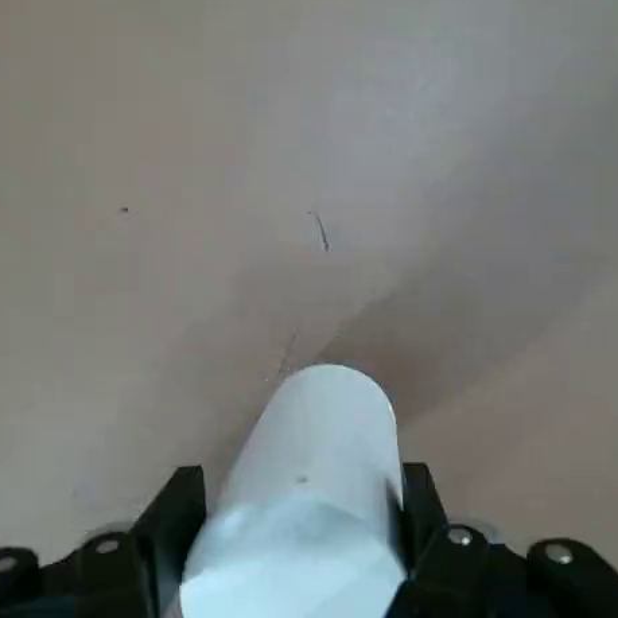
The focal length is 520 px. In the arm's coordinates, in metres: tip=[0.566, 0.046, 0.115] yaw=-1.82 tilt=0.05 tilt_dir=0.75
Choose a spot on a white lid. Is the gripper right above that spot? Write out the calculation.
White lid: pixel (304, 498)
Going straight down, the gripper lands at: (305, 479)
Gap right in the picture ≈ 0.004 m
Gap up in the picture ≈ 0.013 m (measured in the arm's xy plane; from this camera angle, the point appears below the landing spot)
Picture right, in the arm's axes = (cos(yaw), sin(yaw)) = (cos(-1.82), sin(-1.82)) = (-0.247, -0.969)
Picture up, in the arm's axes = (-sin(yaw), cos(yaw)) = (0.969, -0.247)
Move = gap right × picture right + gap up × picture up = 0.004 × (-0.247, -0.969) + 0.013 × (0.969, -0.247) = (0.012, -0.007) m
New position = tip + move = (0.566, 0.046) + (0.012, -0.007) = (0.578, 0.039) m
Length of the move = √(0.012² + (-0.007)²) = 0.014 m
Lined up (within 0.02 m)? 0.014 < 0.02, so yes
